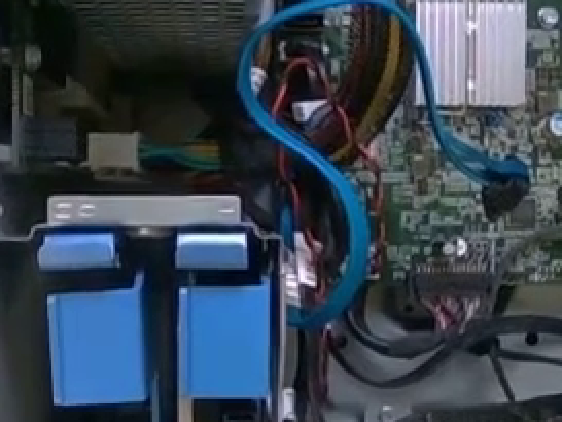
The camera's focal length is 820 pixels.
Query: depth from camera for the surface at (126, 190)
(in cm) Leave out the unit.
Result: 23.5
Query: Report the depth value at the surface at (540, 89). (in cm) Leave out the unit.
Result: 33.3
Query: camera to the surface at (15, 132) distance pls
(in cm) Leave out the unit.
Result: 19.5
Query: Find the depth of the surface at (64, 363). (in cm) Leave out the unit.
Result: 18.2
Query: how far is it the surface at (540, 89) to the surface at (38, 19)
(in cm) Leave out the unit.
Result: 20.8
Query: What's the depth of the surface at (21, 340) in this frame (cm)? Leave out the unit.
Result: 20.6
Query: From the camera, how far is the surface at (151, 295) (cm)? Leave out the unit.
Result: 19.7
